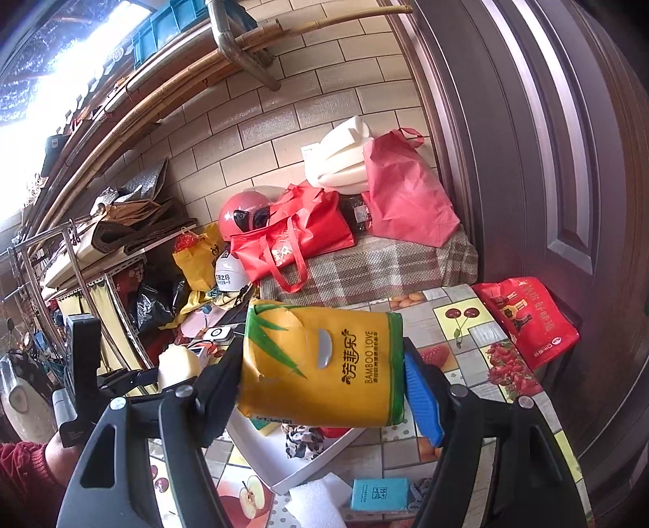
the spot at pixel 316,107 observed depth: 33.9 inches.
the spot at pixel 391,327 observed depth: 4.0 inches.
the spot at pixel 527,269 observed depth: 23.8 inches.
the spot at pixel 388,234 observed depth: 28.2 inches.
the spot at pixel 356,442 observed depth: 12.6 inches.
